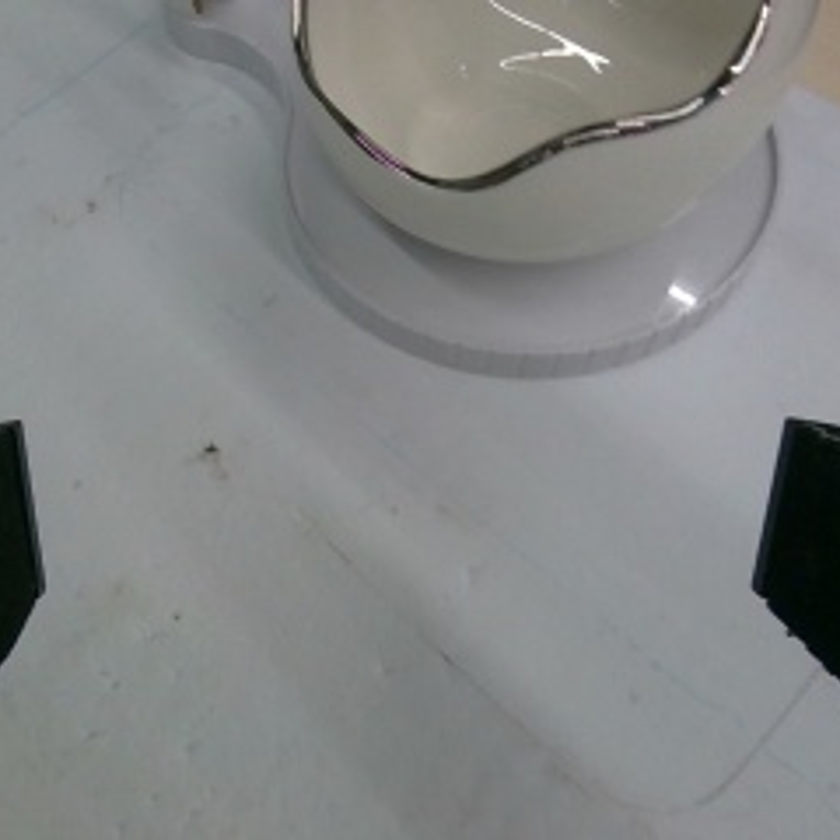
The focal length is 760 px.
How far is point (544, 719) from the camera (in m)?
0.201
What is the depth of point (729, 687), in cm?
19.9
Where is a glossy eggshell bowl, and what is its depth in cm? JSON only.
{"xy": [488, 106], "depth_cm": 26.5}
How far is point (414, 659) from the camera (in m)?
0.210
